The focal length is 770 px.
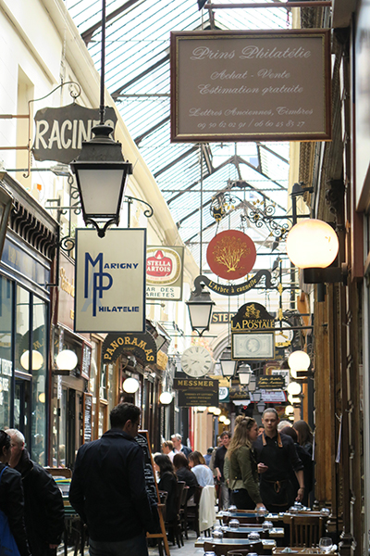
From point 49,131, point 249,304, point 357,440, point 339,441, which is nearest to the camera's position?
point 357,440

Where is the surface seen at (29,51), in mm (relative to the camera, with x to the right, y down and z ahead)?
(-2274, -3300, 11242)

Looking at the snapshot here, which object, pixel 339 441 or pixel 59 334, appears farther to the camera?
pixel 59 334

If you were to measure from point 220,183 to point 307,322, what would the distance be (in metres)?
11.9

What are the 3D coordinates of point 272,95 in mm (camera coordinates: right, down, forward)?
(629, -1308, 5543)

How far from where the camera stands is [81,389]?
14.3m

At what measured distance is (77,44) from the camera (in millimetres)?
13656

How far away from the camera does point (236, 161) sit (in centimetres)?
2533

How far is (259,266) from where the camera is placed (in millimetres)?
38375

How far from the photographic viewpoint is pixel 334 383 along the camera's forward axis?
820cm

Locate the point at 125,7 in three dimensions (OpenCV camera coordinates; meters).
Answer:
(-1.26, -5.69, 16.25)

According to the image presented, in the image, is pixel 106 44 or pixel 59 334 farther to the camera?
pixel 106 44

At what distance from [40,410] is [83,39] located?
7732 millimetres

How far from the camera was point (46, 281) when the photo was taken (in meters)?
11.7

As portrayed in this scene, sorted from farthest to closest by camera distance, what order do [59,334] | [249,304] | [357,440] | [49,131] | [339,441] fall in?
[249,304], [59,334], [49,131], [339,441], [357,440]

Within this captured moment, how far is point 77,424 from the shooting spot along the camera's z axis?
1404 centimetres

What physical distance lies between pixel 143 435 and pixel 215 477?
11224mm

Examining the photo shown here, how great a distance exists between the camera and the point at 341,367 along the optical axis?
657 centimetres

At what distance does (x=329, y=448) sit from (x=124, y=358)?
8.29 metres

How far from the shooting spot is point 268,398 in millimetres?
32844

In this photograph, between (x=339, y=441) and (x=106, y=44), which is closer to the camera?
(x=339, y=441)

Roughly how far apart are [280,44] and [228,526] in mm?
4068

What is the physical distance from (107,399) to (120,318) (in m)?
8.08
